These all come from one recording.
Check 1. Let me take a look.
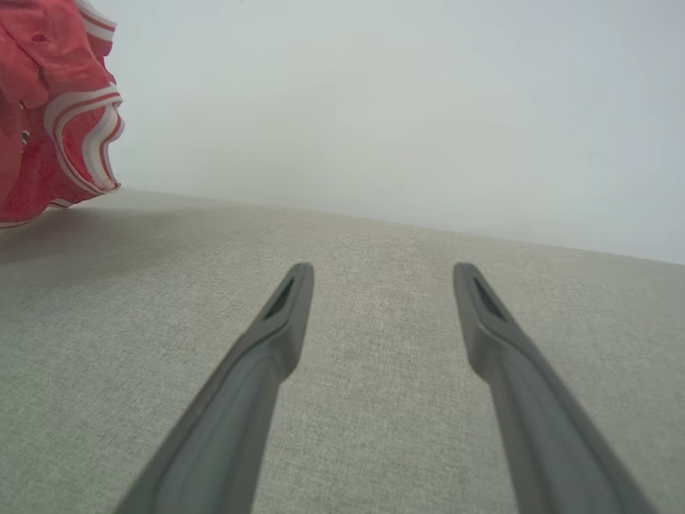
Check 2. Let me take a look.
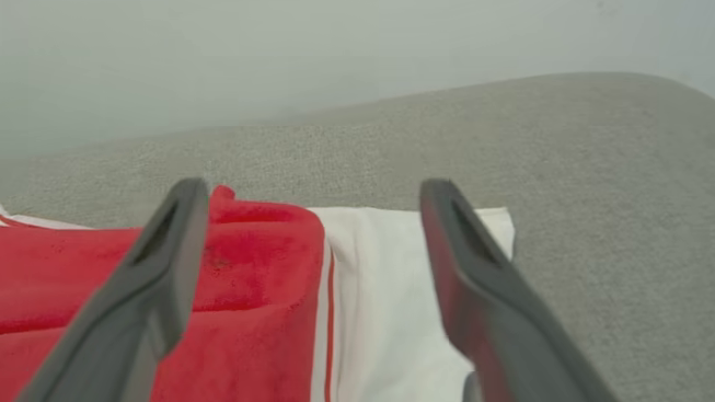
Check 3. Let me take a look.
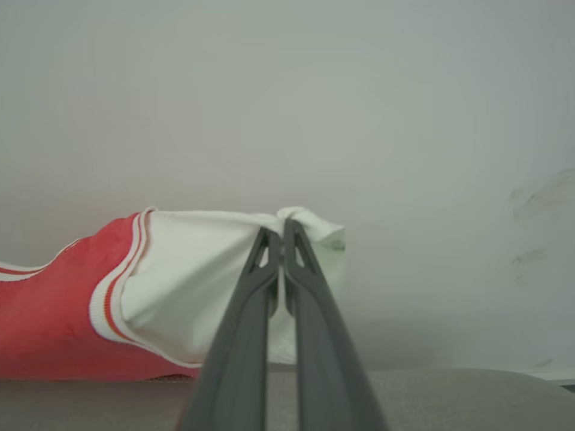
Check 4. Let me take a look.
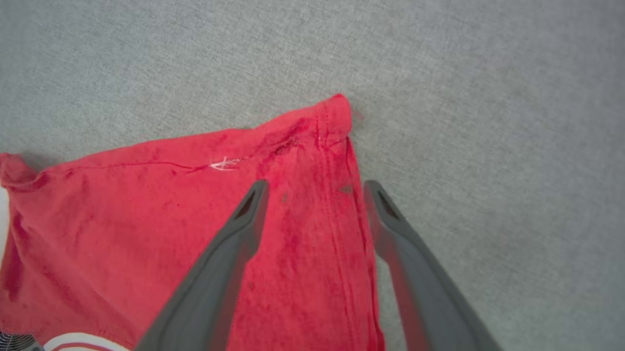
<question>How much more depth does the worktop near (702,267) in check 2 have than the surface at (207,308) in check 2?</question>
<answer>5.1 centimetres.</answer>
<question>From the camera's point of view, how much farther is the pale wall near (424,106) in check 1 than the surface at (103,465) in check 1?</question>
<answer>33.6 centimetres.</answer>
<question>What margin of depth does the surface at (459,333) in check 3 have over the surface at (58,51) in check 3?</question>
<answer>22.9 centimetres.</answer>
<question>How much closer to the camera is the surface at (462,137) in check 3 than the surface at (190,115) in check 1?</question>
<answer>34.9 centimetres.</answer>
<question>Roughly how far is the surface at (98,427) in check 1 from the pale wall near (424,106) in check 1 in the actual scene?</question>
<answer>52.2 centimetres.</answer>
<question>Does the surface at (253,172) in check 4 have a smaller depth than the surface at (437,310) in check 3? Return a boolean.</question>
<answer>True</answer>
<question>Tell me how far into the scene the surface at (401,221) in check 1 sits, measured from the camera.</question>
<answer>62.3 centimetres.</answer>
